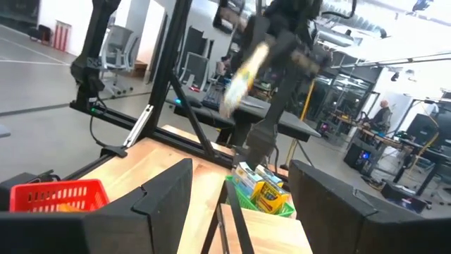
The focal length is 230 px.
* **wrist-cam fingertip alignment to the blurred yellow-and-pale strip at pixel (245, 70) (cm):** right 1.6, up 2.3
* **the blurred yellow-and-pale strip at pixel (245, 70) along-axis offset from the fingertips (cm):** 18.9
